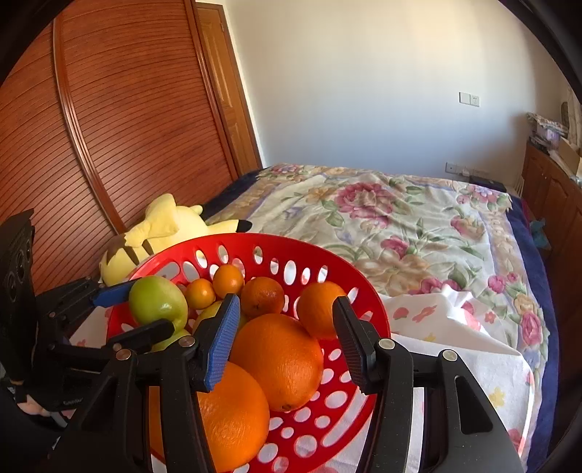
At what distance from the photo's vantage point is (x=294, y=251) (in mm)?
228

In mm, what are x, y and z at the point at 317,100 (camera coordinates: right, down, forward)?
(265, -1167, 1587)

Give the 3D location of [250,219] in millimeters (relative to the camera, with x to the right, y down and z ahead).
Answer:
(-137, -86, 887)

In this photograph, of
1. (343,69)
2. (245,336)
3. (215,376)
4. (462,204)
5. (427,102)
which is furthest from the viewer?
(343,69)

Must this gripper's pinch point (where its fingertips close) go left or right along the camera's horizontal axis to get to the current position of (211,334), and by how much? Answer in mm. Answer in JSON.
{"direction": "left", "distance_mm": 30}

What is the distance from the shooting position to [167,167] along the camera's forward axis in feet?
2.71

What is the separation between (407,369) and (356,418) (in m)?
0.06

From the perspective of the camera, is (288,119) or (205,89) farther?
(288,119)

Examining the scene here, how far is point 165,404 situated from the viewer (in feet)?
0.14

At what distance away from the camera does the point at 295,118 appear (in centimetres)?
178.5

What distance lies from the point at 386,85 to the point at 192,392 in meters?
1.87

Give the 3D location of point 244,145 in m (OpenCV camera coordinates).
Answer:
(-0.390, -0.911, 1.982)

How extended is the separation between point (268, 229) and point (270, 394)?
756mm

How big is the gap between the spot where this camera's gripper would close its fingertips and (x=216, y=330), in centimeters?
5.5

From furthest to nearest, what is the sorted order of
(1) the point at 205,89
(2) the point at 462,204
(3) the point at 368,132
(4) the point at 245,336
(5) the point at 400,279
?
(3) the point at 368,132 > (1) the point at 205,89 > (2) the point at 462,204 > (5) the point at 400,279 > (4) the point at 245,336

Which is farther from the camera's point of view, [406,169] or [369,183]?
[406,169]

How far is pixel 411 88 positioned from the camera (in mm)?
1166

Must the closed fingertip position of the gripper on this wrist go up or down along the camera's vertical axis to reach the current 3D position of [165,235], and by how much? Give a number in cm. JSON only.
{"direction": "up", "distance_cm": 5.2}

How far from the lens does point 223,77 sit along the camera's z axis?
1.52m

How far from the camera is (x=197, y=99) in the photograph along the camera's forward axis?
0.86 metres

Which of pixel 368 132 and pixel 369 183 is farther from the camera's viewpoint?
pixel 368 132

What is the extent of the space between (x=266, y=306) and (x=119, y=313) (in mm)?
154

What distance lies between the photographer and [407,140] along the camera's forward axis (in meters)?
1.46

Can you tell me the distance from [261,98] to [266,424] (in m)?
2.20

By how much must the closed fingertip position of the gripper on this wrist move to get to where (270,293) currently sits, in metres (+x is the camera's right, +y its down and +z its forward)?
(-0.015, 0.014, 0.083)

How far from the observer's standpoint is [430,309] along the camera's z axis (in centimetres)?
32.4

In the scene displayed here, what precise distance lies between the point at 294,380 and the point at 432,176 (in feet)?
6.48
